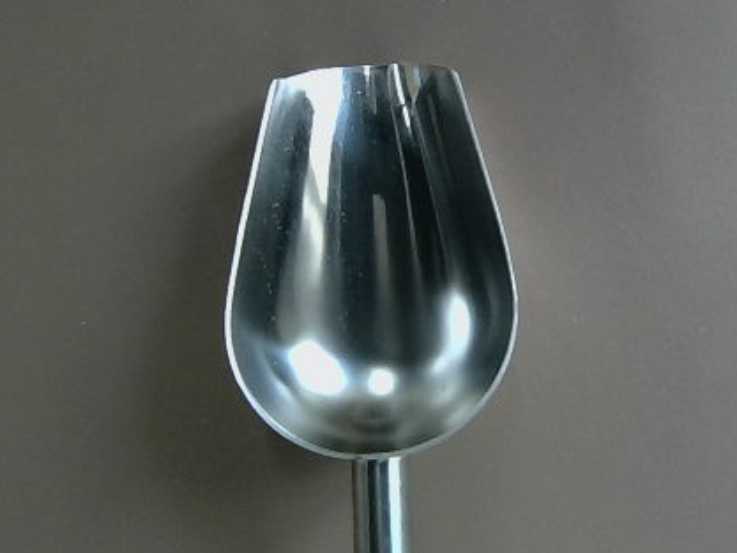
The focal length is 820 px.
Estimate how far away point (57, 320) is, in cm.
31.9
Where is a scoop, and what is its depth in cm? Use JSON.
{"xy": [372, 306], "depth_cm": 28.7}
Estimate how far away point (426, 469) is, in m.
0.305
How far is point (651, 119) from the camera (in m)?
0.313
